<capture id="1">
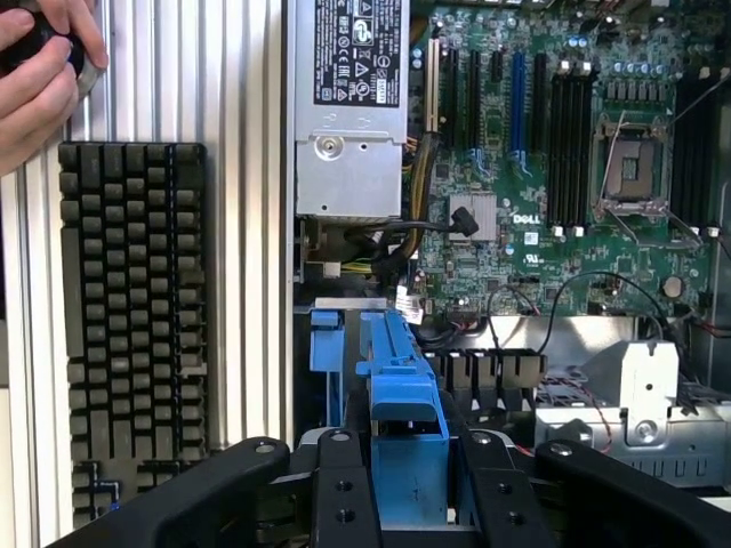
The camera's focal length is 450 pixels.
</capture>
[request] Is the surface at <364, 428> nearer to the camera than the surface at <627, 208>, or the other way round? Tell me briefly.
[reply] Should be the surface at <364, 428>.
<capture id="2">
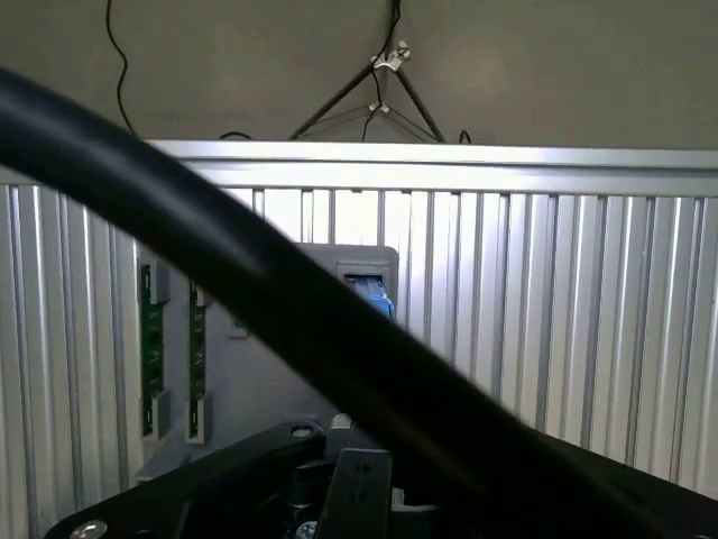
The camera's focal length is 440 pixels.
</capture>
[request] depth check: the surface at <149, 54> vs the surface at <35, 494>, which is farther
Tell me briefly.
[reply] Probably the surface at <149, 54>.
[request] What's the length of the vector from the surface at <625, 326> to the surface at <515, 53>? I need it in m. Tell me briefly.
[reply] Looks like 1.034 m.
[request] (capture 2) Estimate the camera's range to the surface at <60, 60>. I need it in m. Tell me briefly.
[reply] Its depth is about 1.156 m.
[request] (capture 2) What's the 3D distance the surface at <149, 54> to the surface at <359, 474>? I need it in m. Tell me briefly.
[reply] Roughly 1.352 m.
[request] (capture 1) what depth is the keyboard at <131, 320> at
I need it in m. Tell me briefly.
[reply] Roughly 0.395 m.
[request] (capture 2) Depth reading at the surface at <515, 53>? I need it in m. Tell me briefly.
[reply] 1.165 m, roughly.
